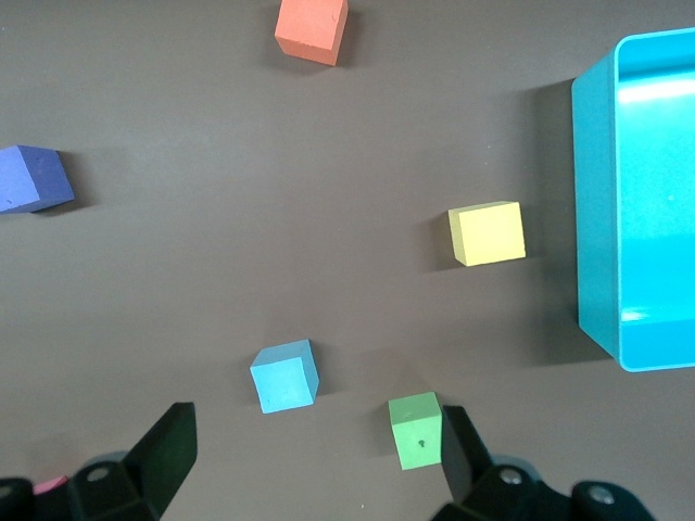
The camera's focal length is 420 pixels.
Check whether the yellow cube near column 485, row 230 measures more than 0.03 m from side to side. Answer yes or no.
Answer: Yes.
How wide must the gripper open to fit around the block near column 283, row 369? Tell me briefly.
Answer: I'd estimate 0.074 m.
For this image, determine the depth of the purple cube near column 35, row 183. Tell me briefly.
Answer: 0.453 m or so.
